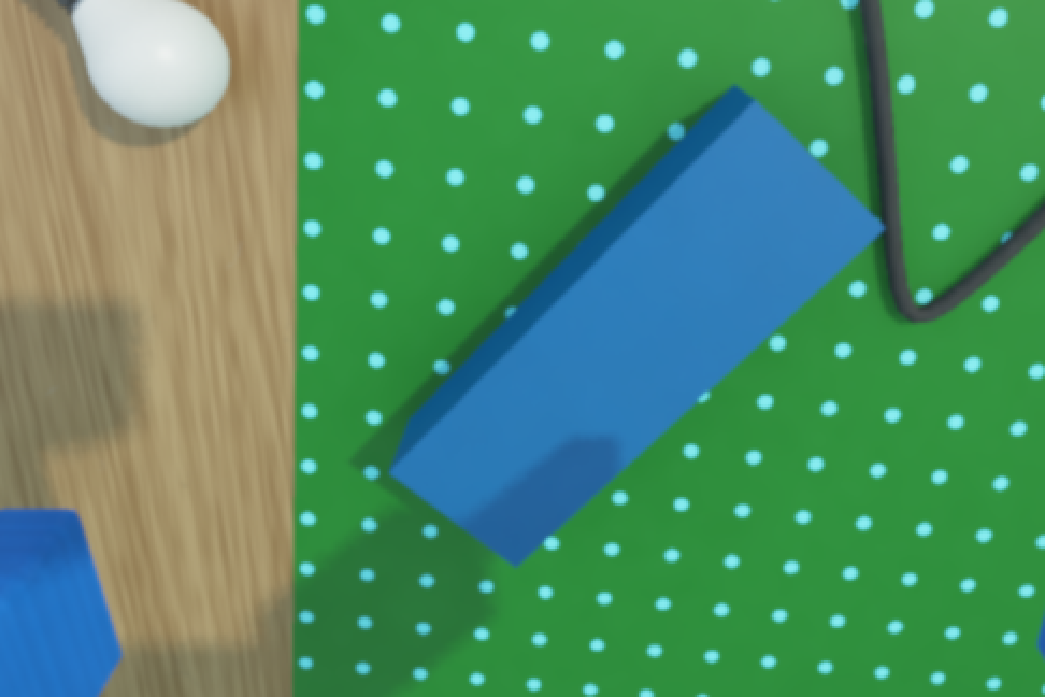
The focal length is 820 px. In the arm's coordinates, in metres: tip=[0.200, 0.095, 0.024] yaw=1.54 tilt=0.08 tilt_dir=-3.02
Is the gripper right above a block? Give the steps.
Block: at (633, 328)
Spot straight below the gripper: (581, 302)
Gap right in the picture ≈ 0.010 m
Gap up in the picture ≈ -0.006 m
Picture right, in the arm's axes = (cos(yaw), sin(yaw)) = (cos(1.54), sin(1.54)) = (0.031, 1.000)
Picture up, in the arm's axes = (-sin(yaw), cos(yaw)) = (-1.000, 0.031)
Move = gap right × picture right + gap up × picture up = 0.010 × (0.031, 1.000) + (-0.006) × (-1.000, 0.031) = (0.006, 0.010) m
New position = tip + move = (0.200, 0.095) + (0.006, 0.010) = (0.206, 0.105) m
Distance to move = √(0.006² + 0.010²) = 0.012 m
Lined up (within 0.02 m)? 0.012 < 0.02, so yes
